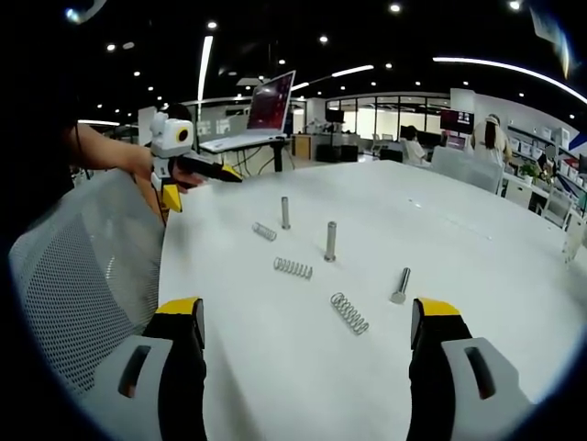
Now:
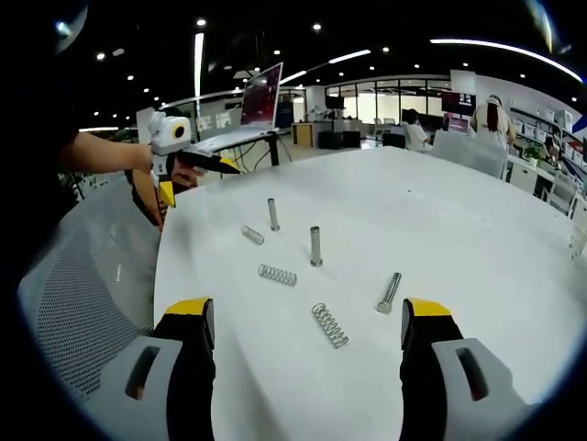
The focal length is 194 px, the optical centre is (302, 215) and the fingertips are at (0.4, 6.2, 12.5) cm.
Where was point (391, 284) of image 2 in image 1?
[402, 277]
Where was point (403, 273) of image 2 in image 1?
[410, 268]
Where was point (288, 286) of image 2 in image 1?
[304, 278]
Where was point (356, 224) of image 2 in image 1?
[364, 226]
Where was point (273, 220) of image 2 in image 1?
[285, 219]
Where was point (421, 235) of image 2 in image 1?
[424, 238]
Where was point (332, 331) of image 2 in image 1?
[352, 318]
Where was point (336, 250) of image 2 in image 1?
[347, 247]
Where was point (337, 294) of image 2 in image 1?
[353, 285]
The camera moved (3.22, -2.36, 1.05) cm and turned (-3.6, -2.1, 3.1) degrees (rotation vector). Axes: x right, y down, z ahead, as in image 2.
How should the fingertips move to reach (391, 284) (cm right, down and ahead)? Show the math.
Match in image 1: (402, 277)
Lens distortion: large, but it mostly cancels out here
With the camera's turn undone = (402, 277) rotated by (3.6, 2.1, -3.1) degrees = (412, 259)
Shift in y = 259 - 284 = -25 px
Pixels from centre = 259 - 215 = 44 px
Depth = (focal length · move down - pixels from centre · move ahead) / shift = (194 · (-2.36) - 44 · 1.05) / (-25) = (-457.84 - 46.2) / (-25) = -504.04 / (-25) = 20.2 cm
Right of the camera ≈ 10.5 cm
Down from the camera ≈ 8.1 cm
From the fingertips = (right, down, depth) - fingertips = (10.5, 8.1, 20.2) - (0.4, 6.2, 12.5) = (10.1, 1.9, 7.7) cm
Would closing now pinch that exact spot? no
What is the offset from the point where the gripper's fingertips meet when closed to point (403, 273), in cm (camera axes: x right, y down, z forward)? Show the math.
Match in image 1: (410, 268)
Lens distortion: large, but it mostly cancels out here
With the camera's turn undone = (410, 268) rotated by (3.6, 2.1, -3.1) degrees = (420, 250)
Shift in y = 250 - 273 = -23 px
Pixels from centre = 250 - 215 = 35 px
Depth = (focal length · move down - pixels from centre · move ahead) / shift = (194 · (-2.36) - 35 · 1.05) / (-23) = (-457.84 - 36.75) / (-23) = -494.59 / (-23) = 21.5 cm
Right of the camera ≈ 12.8 cm
Down from the camera ≈ 7.3 cm
From the fingertips = (right, down, depth) - fingertips = (12.8, 7.3, 21.5) - (0.4, 6.2, 12.5) = (12.4, 1.1, 9.0) cm
Would closing now pinch that exact spot? no
